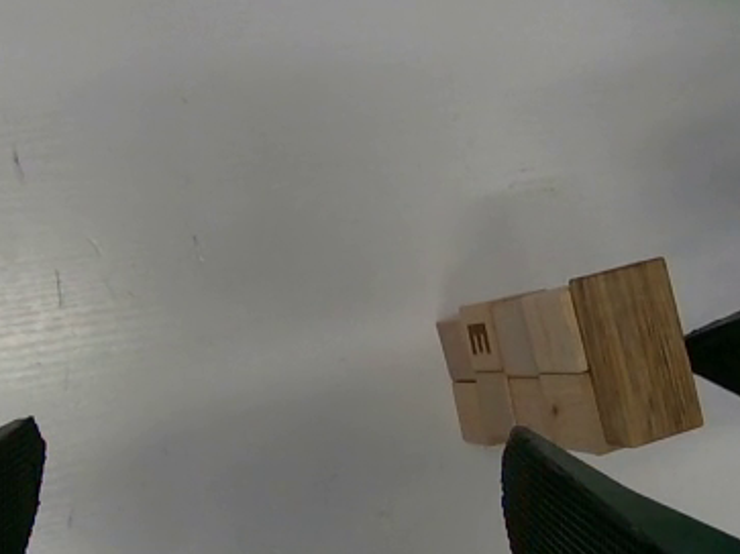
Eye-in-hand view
Q1. Forward gap along the tool axis between gripper tips and the small block near (549,312)? Give it in inches.
A1. Around 4.2 inches.

Q2. What's the left-right separation from the fingertips to the small block near (549,312)? Give it in inches.
A2. Right by 3.7 inches.

